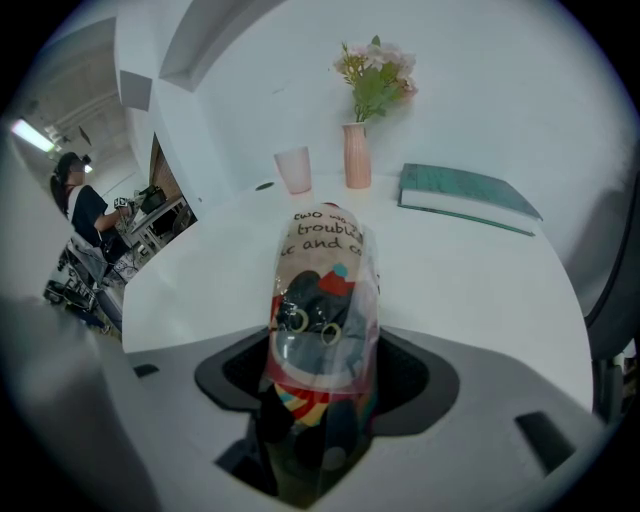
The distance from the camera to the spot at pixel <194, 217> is 113.9 centimetres.
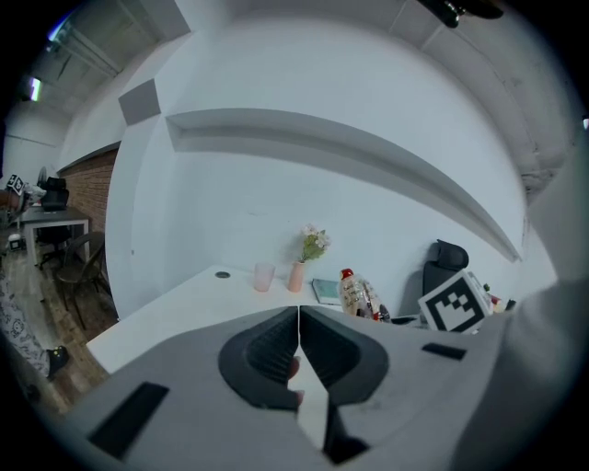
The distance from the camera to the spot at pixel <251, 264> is 66.8 centimetres.
